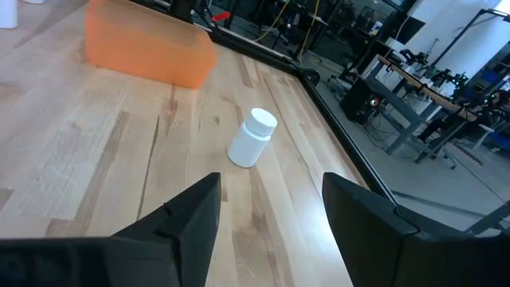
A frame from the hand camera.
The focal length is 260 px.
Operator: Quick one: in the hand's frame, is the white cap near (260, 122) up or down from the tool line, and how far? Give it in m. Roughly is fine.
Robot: down by 0.03
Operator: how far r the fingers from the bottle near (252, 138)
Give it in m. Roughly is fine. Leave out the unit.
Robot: 0.20
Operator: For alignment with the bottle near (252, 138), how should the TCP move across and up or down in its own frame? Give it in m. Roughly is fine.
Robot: left by 0.01 and down by 0.05
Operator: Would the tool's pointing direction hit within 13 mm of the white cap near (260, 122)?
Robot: No
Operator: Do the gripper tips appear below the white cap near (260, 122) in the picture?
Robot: Yes
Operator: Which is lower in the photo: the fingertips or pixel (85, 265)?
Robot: Pixel (85, 265)
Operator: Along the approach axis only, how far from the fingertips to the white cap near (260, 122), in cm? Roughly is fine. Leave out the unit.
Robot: 19
